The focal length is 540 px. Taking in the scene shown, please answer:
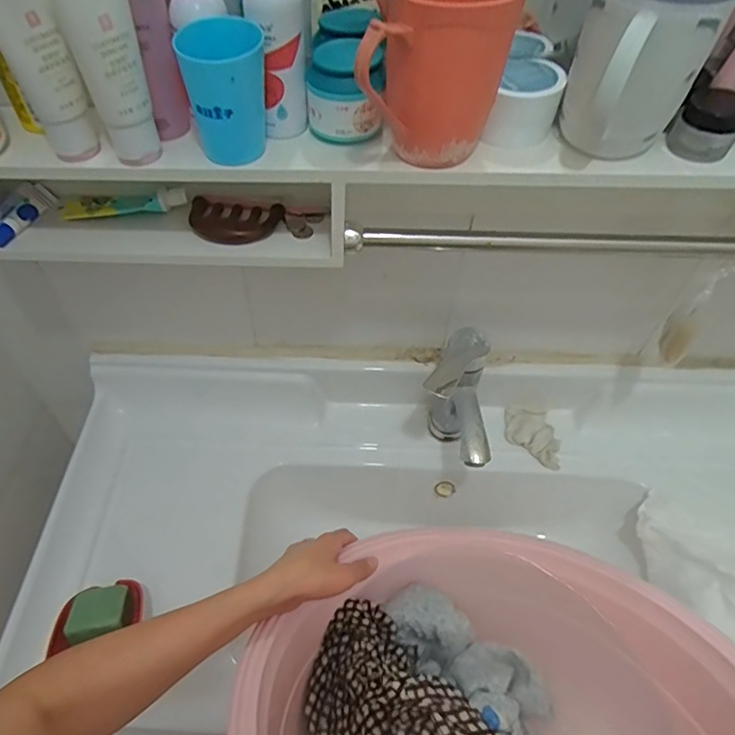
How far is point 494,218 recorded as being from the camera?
1.961ft

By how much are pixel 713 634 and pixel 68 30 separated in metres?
0.683

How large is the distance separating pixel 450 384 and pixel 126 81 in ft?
1.311

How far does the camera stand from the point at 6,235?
1.684ft

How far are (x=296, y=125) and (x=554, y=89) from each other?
0.201 meters

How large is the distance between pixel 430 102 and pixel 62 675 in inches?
18.59

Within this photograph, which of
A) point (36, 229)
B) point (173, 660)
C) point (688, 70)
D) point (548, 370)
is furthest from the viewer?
point (548, 370)

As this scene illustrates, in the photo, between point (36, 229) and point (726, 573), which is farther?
point (726, 573)

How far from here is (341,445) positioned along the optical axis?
2.507ft

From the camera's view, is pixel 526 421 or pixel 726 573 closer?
pixel 726 573

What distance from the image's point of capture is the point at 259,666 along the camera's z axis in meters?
0.398

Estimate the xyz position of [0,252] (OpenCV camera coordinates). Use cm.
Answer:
(-36.7, -11.4, 51.3)

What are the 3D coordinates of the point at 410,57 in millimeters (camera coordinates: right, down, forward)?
(26, -204, 385)

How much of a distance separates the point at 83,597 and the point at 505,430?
575mm

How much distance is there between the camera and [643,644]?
1.622 ft

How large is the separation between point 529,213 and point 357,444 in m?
0.366

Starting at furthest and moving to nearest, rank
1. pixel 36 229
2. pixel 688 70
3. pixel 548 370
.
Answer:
pixel 548 370 → pixel 36 229 → pixel 688 70

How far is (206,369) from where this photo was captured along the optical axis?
752mm

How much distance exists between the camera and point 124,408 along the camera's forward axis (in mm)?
741

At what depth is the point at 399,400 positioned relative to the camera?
0.772m

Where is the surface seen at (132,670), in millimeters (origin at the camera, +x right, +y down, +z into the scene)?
(-167, 216, 347)

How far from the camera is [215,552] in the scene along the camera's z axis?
0.698m

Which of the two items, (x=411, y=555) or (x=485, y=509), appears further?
(x=485, y=509)
